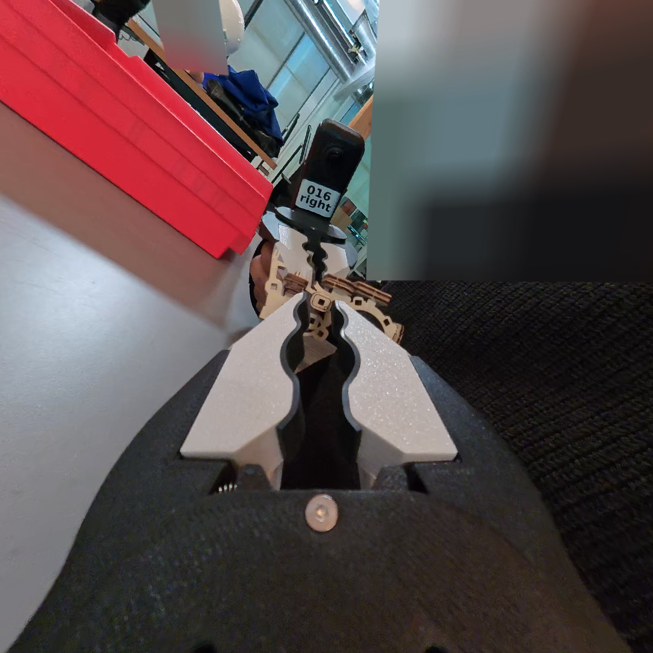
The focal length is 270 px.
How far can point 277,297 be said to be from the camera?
15.2 centimetres

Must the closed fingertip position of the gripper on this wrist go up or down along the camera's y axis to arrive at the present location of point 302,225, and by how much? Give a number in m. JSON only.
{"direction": "up", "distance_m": 0.077}

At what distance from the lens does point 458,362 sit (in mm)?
203

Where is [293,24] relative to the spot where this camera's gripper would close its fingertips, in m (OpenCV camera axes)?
(-0.545, -5.006, 4.399)

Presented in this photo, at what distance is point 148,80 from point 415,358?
22.37 inches

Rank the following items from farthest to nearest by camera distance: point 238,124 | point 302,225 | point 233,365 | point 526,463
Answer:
point 238,124 → point 302,225 → point 526,463 → point 233,365

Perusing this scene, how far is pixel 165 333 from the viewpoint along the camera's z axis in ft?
0.684

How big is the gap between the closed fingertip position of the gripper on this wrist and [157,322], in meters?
0.143

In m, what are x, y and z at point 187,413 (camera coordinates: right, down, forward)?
(-0.037, 0.023, 0.073)

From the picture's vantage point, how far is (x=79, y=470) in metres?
0.118

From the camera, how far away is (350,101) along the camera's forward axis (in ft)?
15.737

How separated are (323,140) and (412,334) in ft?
0.613

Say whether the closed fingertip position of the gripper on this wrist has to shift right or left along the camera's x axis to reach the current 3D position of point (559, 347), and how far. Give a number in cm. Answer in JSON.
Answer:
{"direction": "right", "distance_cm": 13.5}

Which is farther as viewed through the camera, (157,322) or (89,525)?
(157,322)

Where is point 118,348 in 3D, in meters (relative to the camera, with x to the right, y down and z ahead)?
(-0.130, 0.014, 0.172)

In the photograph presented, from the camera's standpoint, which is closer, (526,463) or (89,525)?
(89,525)

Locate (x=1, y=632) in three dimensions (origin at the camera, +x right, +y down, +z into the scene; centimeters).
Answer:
(-9.6, 9.0, 8.1)

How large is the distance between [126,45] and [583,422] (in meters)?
5.300

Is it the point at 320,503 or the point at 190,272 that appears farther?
the point at 190,272

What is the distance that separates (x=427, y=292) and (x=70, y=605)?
0.882 ft

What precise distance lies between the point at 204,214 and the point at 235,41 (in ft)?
5.392

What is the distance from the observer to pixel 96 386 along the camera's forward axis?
0.147 meters

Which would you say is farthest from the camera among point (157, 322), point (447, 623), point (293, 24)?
point (293, 24)

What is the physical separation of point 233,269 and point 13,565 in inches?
12.98

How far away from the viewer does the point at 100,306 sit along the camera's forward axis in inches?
7.22

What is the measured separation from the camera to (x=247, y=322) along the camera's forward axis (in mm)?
306

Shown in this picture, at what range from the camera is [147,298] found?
0.725 ft
